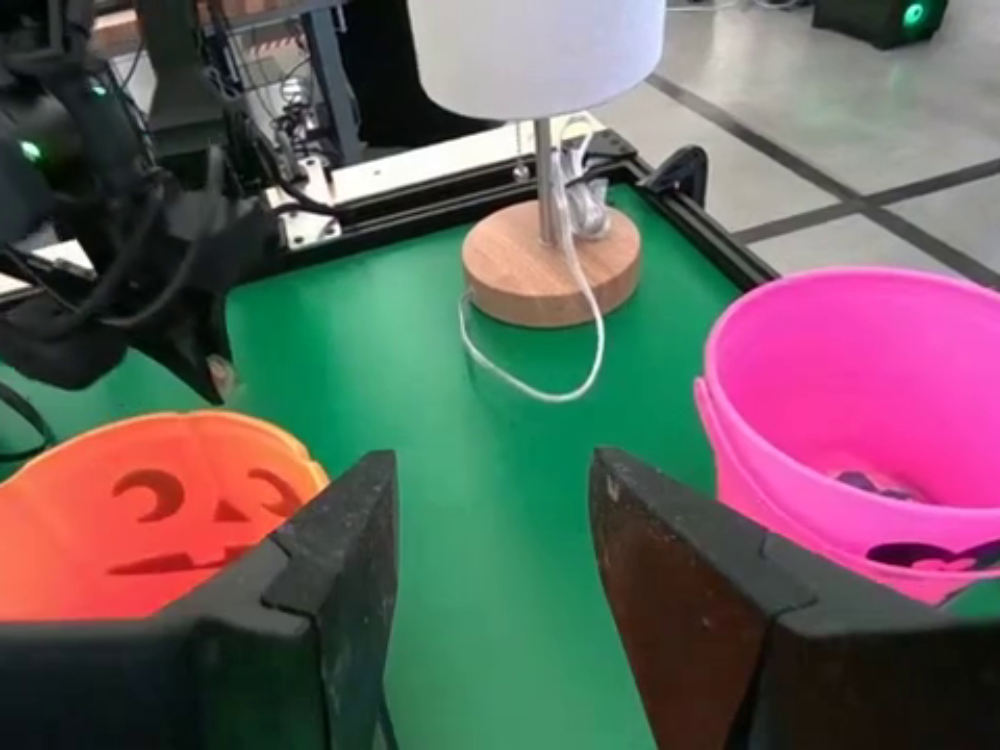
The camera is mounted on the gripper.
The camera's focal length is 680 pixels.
Would the pink bucket near (896, 403) have to move leftward in the picture to reach its centre?

yes

Which way should the pink bucket near (896, 403) slide to get closer to the centre of the photo, left or right?

left

Which way should the orange bucket near (86, 542) slide to reach the farther side edge of the photo, right or left?

right

